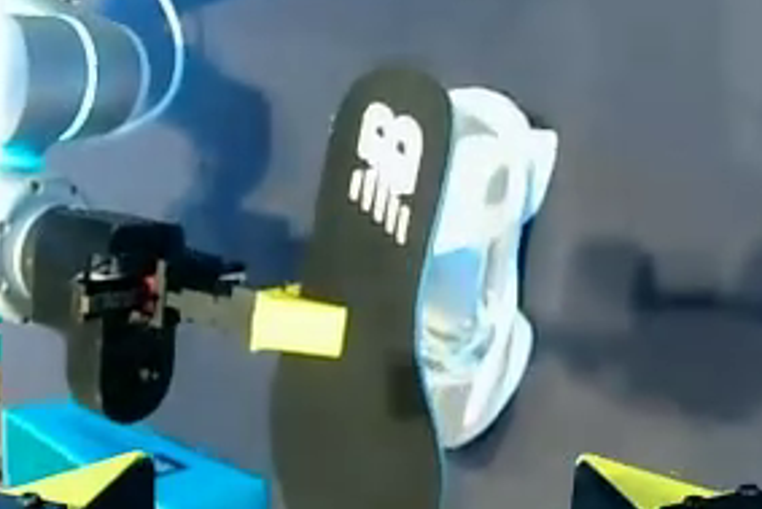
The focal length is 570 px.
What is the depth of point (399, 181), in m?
0.245
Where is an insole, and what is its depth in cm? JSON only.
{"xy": [359, 467], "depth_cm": 25.4}
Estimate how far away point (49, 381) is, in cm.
81.2
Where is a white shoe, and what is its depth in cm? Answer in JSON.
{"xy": [472, 346], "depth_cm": 40.0}
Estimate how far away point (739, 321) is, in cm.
38.1
